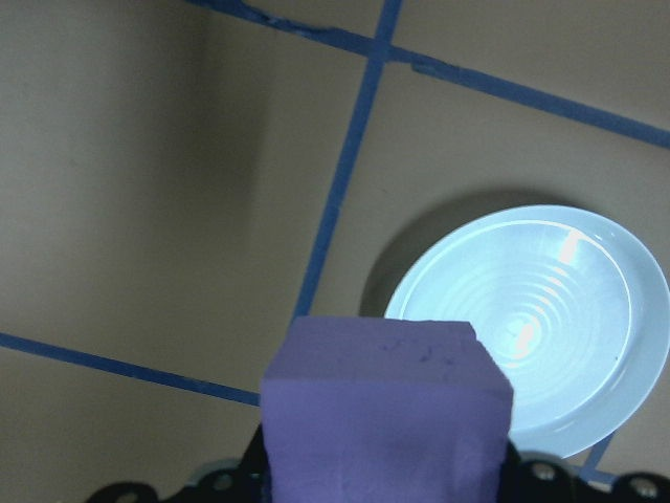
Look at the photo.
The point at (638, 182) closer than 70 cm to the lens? yep
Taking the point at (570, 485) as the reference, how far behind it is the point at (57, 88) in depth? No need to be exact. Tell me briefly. 17 cm more distance.
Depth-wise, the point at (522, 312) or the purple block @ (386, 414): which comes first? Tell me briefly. The purple block @ (386, 414), I think.
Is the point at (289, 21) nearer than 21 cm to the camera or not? nope
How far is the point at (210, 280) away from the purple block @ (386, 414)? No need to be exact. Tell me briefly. About 22 cm apart.
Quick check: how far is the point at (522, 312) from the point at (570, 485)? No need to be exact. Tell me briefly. Approximately 22 cm.
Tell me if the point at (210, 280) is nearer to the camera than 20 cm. nope
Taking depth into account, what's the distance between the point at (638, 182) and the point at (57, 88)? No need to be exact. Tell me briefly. 35 cm
